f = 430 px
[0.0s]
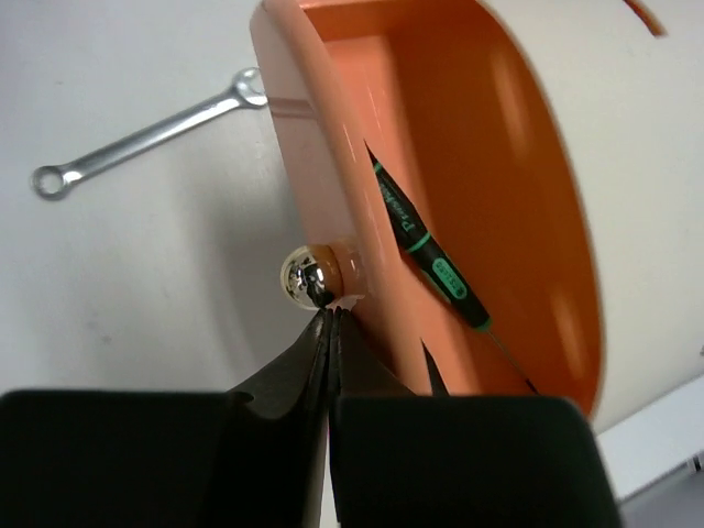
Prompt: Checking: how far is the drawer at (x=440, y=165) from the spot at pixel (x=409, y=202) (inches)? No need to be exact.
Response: 1

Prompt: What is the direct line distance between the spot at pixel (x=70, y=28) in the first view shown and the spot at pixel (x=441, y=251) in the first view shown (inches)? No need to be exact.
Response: 13

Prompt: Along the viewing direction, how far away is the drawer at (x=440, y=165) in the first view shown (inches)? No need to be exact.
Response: 7

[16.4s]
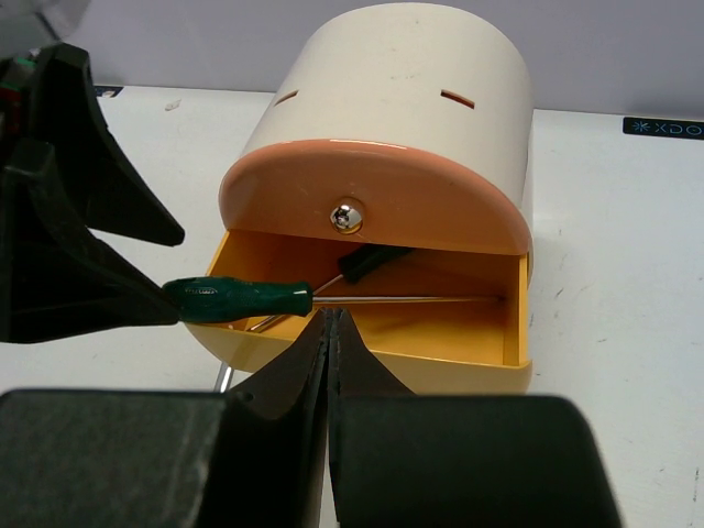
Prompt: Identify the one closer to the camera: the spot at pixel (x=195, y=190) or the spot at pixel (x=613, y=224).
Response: spot at pixel (x=613, y=224)

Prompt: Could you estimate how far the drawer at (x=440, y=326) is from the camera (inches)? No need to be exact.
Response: 13

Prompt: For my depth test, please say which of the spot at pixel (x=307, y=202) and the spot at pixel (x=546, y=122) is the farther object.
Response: spot at pixel (x=546, y=122)

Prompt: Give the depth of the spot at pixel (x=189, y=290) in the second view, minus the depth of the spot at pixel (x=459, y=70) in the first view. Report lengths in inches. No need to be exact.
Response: 4

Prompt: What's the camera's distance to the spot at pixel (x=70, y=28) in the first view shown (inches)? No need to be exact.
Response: 12

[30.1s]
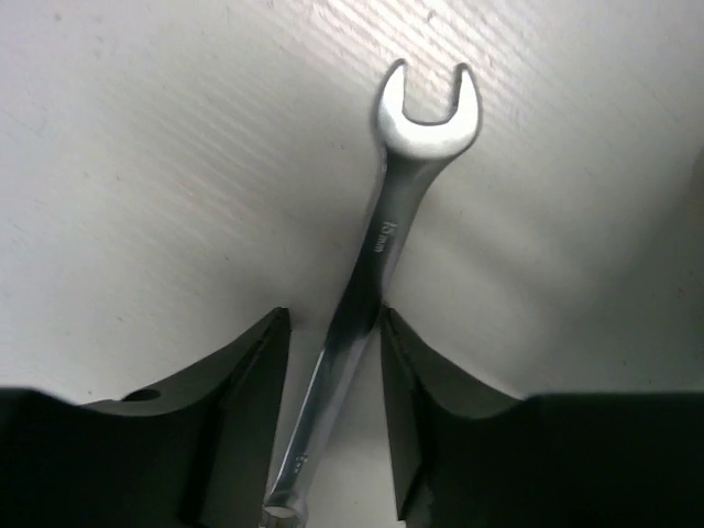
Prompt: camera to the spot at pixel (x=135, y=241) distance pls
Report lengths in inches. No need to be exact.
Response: 5

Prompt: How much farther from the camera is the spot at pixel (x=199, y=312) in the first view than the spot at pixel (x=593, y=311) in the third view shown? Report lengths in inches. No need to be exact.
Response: 7

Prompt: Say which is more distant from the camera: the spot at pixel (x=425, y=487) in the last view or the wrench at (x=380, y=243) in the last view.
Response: wrench at (x=380, y=243) in the last view

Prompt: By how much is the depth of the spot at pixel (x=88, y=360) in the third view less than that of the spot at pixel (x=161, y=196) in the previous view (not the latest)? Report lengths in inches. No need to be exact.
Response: 19

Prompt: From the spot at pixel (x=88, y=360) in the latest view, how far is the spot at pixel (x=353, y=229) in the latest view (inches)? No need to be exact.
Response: 4

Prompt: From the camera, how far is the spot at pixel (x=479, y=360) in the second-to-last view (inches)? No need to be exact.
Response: 12

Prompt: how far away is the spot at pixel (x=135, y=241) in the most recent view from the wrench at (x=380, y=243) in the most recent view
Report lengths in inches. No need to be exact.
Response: 3

